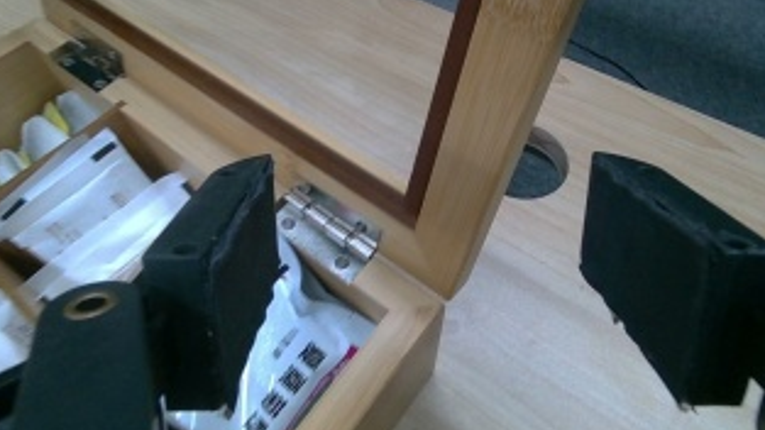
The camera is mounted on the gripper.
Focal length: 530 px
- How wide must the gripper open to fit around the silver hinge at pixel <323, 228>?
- 2.0cm
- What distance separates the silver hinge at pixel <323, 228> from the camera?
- 17.7cm
